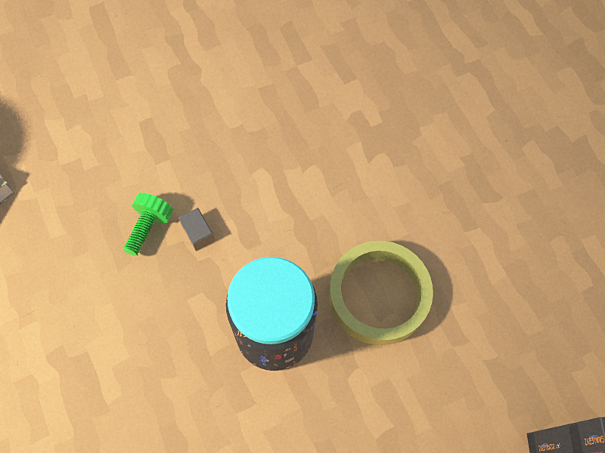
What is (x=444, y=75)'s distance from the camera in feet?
2.376

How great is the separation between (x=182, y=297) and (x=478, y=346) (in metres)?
0.286

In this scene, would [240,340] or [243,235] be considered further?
[243,235]

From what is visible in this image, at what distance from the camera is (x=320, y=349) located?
60.8cm

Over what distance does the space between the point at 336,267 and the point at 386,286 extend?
56mm

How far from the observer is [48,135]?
688mm

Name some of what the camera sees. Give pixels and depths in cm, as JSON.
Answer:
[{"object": "block", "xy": [197, 229], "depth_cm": 62.7}, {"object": "jar", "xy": [272, 312], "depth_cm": 49.1}]

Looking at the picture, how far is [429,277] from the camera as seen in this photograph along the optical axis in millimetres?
611

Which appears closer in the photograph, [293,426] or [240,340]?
[240,340]

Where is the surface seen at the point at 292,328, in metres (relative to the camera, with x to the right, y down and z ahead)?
(-0.008, 0.077, 0.487)

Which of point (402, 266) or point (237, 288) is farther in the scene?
point (402, 266)

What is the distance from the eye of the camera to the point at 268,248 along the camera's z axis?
0.644 metres

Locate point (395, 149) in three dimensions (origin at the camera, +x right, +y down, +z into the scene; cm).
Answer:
(9.9, -8.2, 68.8)

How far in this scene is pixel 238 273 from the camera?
50.3 cm

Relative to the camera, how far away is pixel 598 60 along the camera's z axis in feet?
2.414

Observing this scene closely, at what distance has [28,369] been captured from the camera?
596mm

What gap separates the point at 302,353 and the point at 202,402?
0.341 ft

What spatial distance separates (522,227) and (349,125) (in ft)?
0.687
